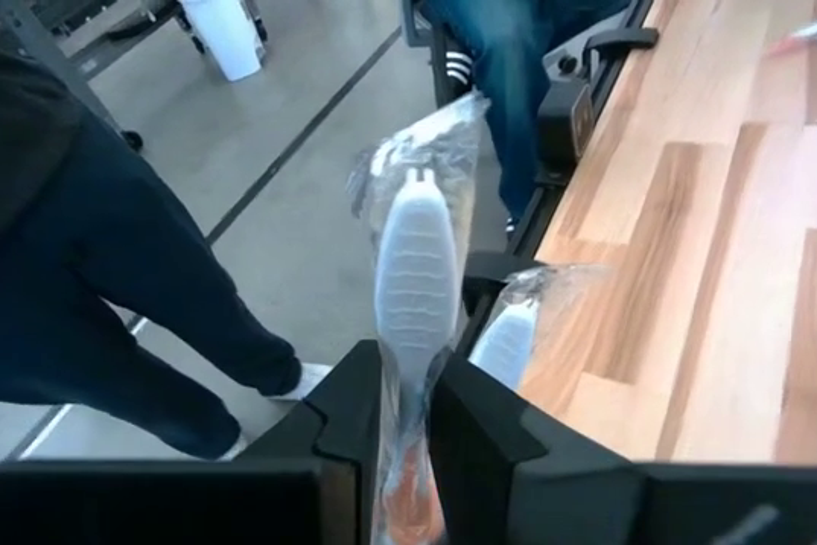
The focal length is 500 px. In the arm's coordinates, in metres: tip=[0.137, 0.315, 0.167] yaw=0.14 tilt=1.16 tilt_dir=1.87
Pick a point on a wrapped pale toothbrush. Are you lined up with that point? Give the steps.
Wrapped pale toothbrush: pixel (413, 265)
Spot straight below the gripper: (400, 360)
Gap right in the picture ~ 0.011 m
Gap up in the picture ~ -0.001 m
Picture right, in the arm's axes = (cos(yaw), sin(yaw)) = (cos(0.14), sin(0.14)) = (0.990, 0.140)
Picture up, in the arm's axes = (-sin(yaw), cos(yaw)) = (-0.140, 0.990)
Move = gap right * picture right + gap up * picture up = 0.011 * (0.990, 0.140) + (-0.001) * (-0.140, 0.990) = (0.011, 0.001) m
Goal = tip + move = (0.137, 0.315) + (0.011, 0.001) = (0.148, 0.316) m
Length of the move = sqrt(0.011**2 + 0.001**2) = 0.011 m
Lined up (within 0.02 m)? 0.011 < 0.02, so yes
